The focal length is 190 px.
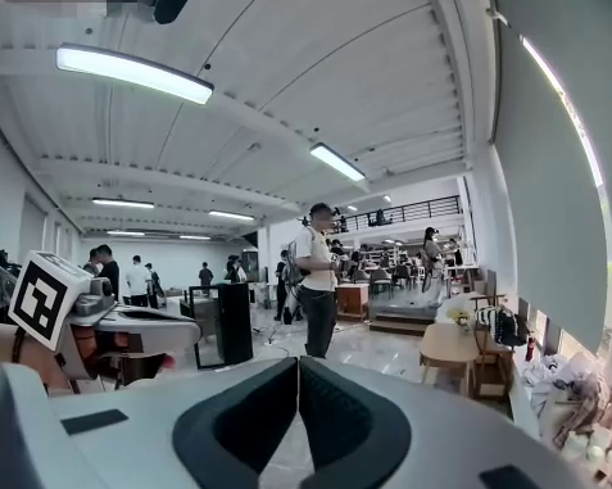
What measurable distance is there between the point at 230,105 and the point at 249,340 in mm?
2772

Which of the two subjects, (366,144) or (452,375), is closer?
(452,375)

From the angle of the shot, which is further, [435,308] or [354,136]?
[435,308]

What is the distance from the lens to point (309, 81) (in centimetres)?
155.7

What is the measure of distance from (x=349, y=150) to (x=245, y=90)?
173.1 cm

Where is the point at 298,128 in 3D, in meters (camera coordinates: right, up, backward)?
(-0.090, 1.454, -2.268)

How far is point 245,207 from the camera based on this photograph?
4.78 metres

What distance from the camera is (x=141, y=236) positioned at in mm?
4442

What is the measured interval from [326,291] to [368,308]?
2.74 metres

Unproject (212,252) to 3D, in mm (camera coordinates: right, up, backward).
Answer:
(-2604, -190, -5070)

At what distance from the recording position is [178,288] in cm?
452.5

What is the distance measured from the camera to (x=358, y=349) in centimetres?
249.7

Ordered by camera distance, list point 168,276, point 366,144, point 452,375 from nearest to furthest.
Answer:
point 452,375, point 366,144, point 168,276

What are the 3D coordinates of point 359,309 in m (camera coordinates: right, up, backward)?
(1.141, -1.365, -3.864)

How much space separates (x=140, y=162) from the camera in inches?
91.94

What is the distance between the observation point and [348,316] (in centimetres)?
402.8

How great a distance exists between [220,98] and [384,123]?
1.90m

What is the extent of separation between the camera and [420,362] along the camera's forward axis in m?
1.34

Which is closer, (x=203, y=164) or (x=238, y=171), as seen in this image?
(x=203, y=164)

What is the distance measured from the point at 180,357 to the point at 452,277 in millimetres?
4923

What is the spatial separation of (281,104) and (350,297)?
3.59 m

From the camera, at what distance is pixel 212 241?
17.103 feet

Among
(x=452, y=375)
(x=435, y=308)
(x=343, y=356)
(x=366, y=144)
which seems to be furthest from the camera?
(x=435, y=308)
